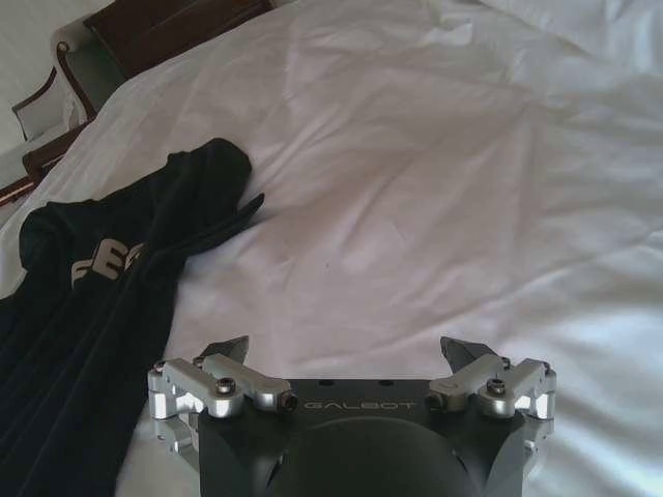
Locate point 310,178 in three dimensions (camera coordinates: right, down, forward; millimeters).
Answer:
(-18, -86, 477)

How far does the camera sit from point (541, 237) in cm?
27.4

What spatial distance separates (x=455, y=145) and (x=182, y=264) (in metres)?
0.308

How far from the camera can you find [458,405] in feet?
0.397

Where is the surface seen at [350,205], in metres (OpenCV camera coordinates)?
(0.024, -0.045, 0.392)

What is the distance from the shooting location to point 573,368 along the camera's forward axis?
21.8 cm

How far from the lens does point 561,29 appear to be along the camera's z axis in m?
0.418

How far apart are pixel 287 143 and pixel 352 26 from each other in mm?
335

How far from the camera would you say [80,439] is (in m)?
0.313

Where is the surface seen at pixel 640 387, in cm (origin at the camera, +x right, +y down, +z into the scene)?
(15.7, 6.8, 20.0)

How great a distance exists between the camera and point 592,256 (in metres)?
0.249

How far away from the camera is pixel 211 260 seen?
0.440 metres

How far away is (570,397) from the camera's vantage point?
21.1cm

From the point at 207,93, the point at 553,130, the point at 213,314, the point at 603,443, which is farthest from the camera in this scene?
the point at 207,93

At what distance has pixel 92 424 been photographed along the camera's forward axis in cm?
32.2

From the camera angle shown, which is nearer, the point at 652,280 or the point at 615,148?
the point at 652,280

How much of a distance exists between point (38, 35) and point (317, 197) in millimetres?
3751

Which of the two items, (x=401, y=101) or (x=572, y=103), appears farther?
(x=401, y=101)

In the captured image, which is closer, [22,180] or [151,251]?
[151,251]

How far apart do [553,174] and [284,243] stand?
0.240 m

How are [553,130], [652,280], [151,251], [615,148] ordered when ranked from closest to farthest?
[652,280], [615,148], [553,130], [151,251]

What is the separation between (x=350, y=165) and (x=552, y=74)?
22.6cm

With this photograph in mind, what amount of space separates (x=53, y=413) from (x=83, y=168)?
29.63 inches
